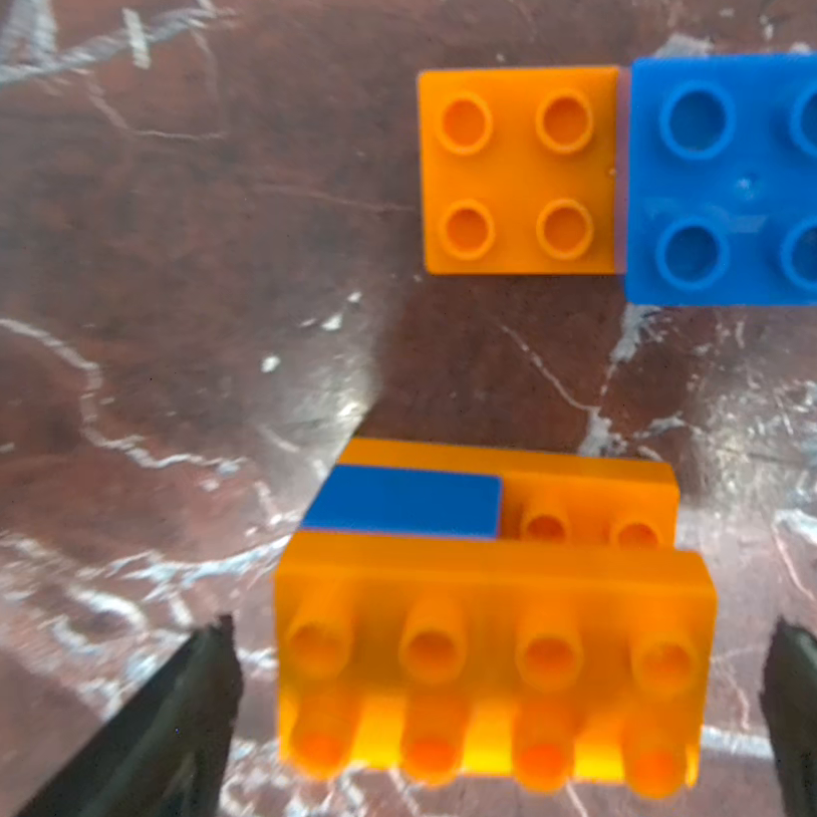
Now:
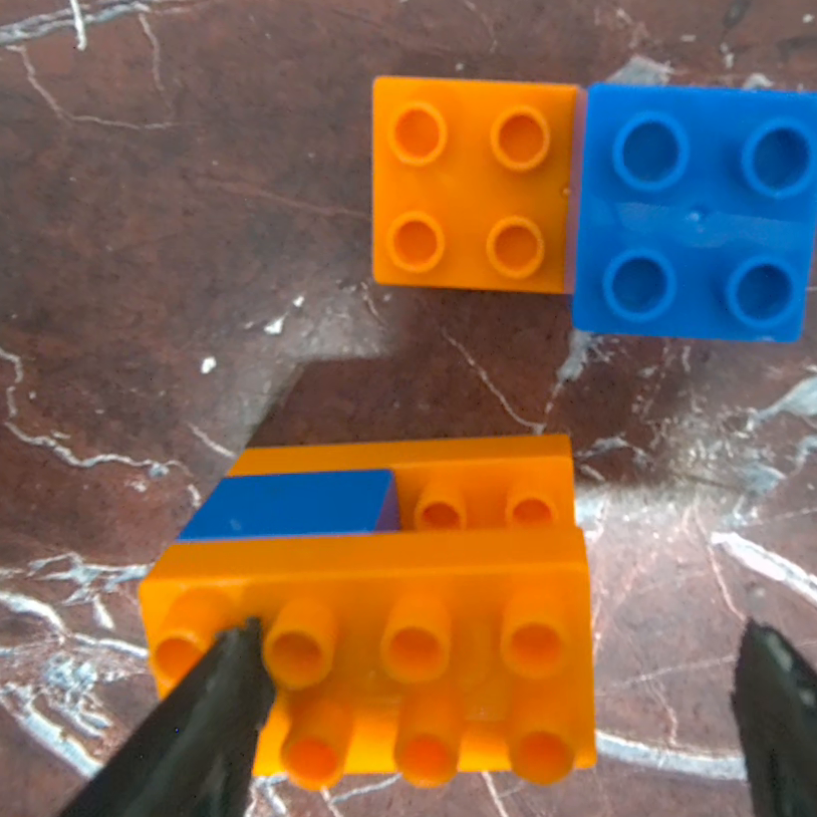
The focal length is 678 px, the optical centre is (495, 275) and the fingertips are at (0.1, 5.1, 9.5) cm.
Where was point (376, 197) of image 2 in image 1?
[426, 189]
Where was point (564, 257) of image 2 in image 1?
[614, 236]
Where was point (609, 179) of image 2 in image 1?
[657, 150]
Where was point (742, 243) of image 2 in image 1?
[794, 206]
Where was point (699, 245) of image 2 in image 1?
[750, 211]
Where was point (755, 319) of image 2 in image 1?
[810, 282]
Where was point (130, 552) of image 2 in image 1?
[204, 549]
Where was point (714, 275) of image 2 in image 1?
[767, 240]
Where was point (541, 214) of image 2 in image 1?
[588, 195]
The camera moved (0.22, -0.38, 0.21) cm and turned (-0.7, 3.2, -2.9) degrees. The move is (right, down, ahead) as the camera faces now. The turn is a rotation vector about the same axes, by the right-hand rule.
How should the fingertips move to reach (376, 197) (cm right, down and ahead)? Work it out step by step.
In image 1: (426, 189)
Lens distortion: small
With the camera's turn undone = (426, 189) rotated by (0.7, -3.2, 2.9) degrees = (392, 176)
Shift in y = 176 - 197 = -21 px
Pixels from centre = 176 - 275 = -99 px
Depth = (focal length × move down - pixels from centre × move ahead) / shift = (678 × (-0.38) - (-99) × 0.21) / (-21) = (-257.64 - (-20.79)) / (-21) = -236.85 / (-21) = 11.3 cm
Right of the camera = (x - centre x) × depth / focal length = (376 - 495) × 11.3 / 678 = -2.0 cm
Down from the camera = (y - centre y) × depth / focal length = (197 - 275) × 11.3 / 678 = -1.3 cm
From the fingertips = (right, down, depth) - fingertips = (-2.0, -1.3, 11.3) - (0.1, 5.1, 9.5) = (-2.1, -6.4, 1.8) cm
Would closing now pinch that exact spot? no
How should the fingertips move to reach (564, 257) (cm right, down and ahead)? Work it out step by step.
In image 1: (614, 236)
Lens distortion: small
With the camera's turn undone = (614, 236) rotated by (0.7, -3.2, 2.9) degrees = (577, 233)
Shift in y = 233 - 257 = -24 px
Pixels from centre = 233 - 275 = -42 px
Depth = (focal length × move down - pixels from centre × move ahead) / shift = (678 × (-0.38) - (-42) × 0.21) / (-24) = (-257.64 - (-8.82)) / (-24) = -248.82 / (-24) = 10.4 cm
Right of the camera = (x - centre x) × depth / focal length = (564 - 495) × 10.4 / 678 = 1.1 cm
Down from the camera = (y - centre y) × depth / focal length = (257 - 275) × 10.4 / 678 = -0.3 cm
From the fingertips = (right, down, depth) - fingertips = (1.1, -0.3, 10.4) - (0.1, 5.1, 9.5) = (1.0, -5.4, 0.9) cm
Would closing now pinch that exact spot? no
